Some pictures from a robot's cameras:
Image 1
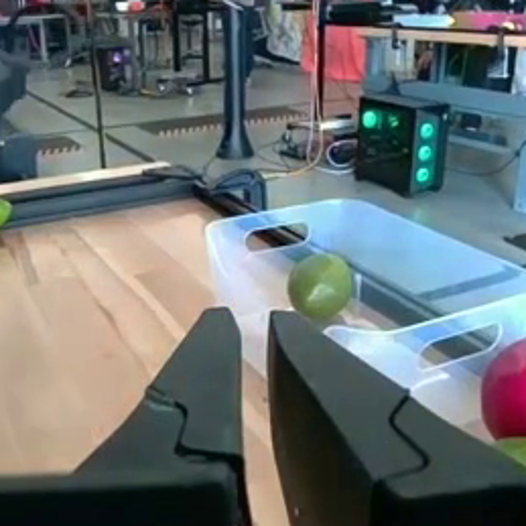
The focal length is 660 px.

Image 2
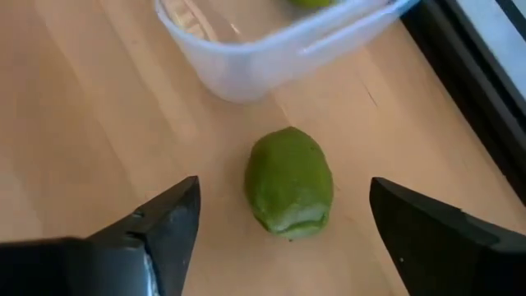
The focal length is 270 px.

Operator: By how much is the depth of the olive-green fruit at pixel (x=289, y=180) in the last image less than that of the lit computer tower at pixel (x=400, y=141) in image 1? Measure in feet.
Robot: 10.6 feet
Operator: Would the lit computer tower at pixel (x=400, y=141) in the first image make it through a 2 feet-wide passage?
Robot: yes
